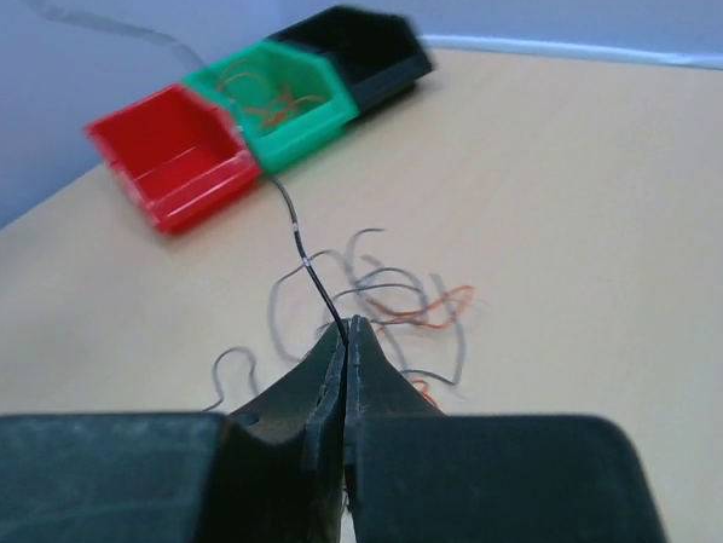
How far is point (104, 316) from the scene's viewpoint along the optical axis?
0.418 m

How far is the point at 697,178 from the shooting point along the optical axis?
1.233ft

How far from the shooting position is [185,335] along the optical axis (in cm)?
38.0

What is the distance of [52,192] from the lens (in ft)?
2.120

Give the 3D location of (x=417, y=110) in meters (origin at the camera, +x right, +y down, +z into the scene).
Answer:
(0.065, -0.184, 0.545)

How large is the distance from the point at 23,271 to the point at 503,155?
0.498 m

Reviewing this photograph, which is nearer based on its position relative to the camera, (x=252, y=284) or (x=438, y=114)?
(x=252, y=284)

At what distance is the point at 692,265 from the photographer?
322 millimetres

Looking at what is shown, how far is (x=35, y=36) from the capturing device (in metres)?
0.581

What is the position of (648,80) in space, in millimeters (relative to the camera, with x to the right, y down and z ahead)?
(299, -199, 488)

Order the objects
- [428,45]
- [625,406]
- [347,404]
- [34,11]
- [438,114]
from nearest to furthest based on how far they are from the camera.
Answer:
[347,404], [625,406], [438,114], [34,11], [428,45]

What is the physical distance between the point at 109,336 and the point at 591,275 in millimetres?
382

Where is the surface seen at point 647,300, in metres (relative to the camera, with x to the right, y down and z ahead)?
(0.189, 0.019, 0.310)

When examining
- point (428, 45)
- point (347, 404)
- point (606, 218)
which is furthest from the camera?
point (428, 45)

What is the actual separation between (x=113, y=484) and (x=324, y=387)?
61 mm

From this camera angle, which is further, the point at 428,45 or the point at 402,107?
the point at 428,45

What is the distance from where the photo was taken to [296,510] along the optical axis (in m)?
0.057

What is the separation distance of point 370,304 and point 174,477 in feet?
1.082

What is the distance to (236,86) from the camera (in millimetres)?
591

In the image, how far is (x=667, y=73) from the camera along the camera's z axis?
48.9 cm

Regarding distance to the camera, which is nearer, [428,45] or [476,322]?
[476,322]

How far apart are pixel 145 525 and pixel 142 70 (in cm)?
78.9

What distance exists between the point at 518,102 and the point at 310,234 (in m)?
0.274
